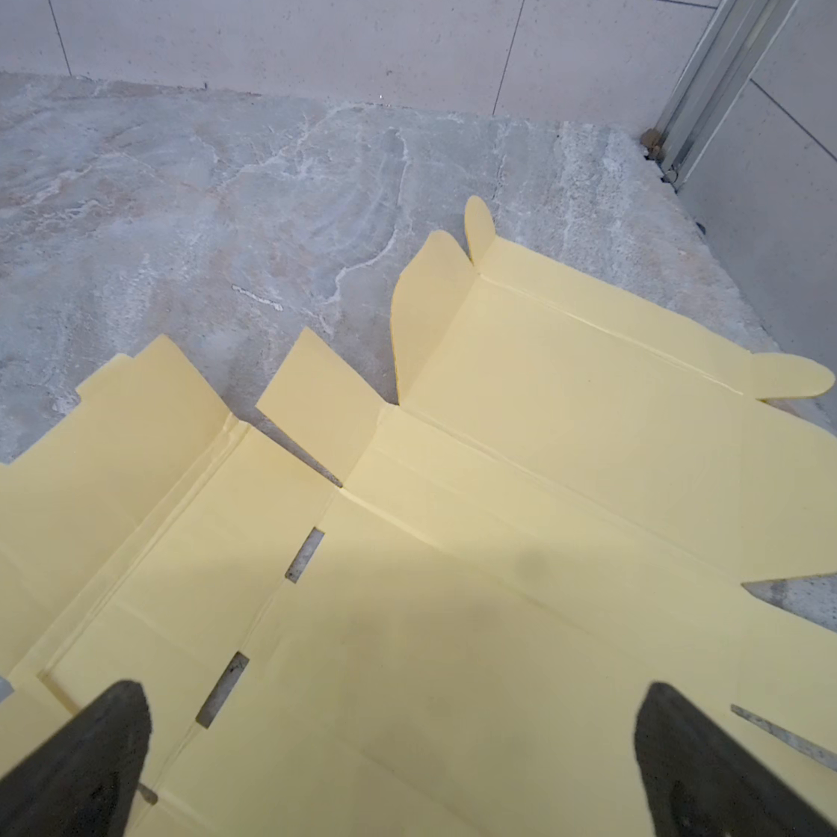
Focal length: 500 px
**Question:** How far to the left or right of where the gripper is pointing is the yellow paper cut-out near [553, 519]? Use cm.
**Answer:** I'd say 6.8 centimeters right.

**Question:** What is the remaining forward travel for the fingers to reach the yellow paper cut-out? Use cm.
**Answer:** 9.4 centimeters or so.

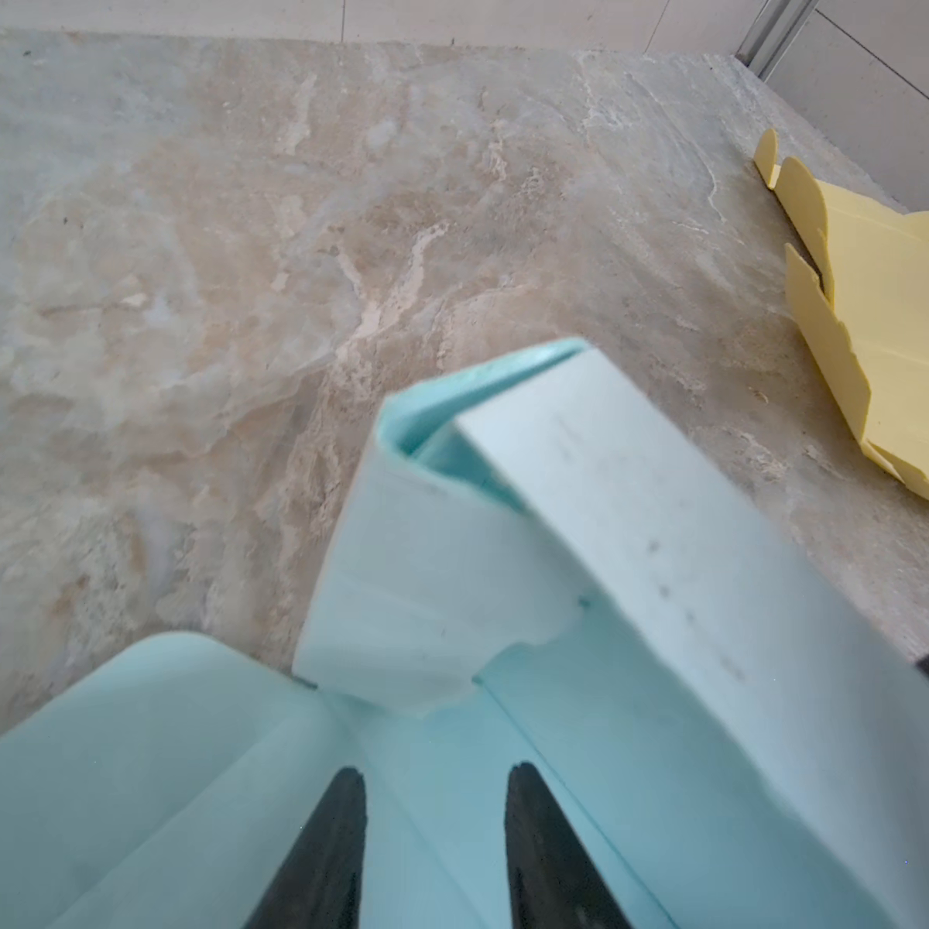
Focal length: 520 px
**Question:** How far to the left or right of where the gripper is pointing is the yellow paper cut-out? Use cm.
**Answer:** I'd say 31.7 centimeters right.

**Question:** What is the remaining forward travel for the fingers to reach the yellow paper cut-out? Use cm.
**Answer:** 29.4 centimeters or so.

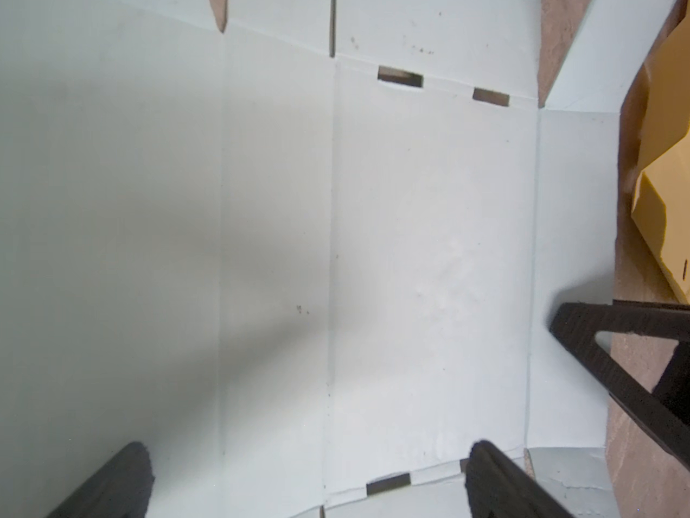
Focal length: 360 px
**Question:** How far to the left or right of where the gripper is pointing is the yellow paper cut-out near [678, 166]? Use cm.
**Answer:** I'd say 33.4 centimeters right.

**Question:** What is the remaining forward travel for the fingers to reach the yellow paper cut-out near [678, 166]? Use cm.
**Answer:** 25.6 centimeters or so.

